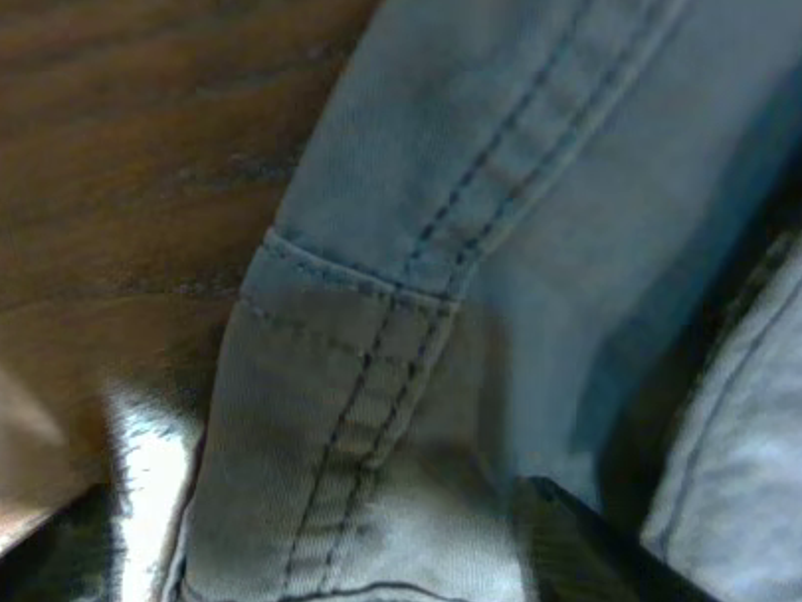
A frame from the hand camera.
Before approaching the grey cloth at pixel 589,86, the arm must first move 4 cm right and 6 cm up.
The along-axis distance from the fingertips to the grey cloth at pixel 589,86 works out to 2 cm.
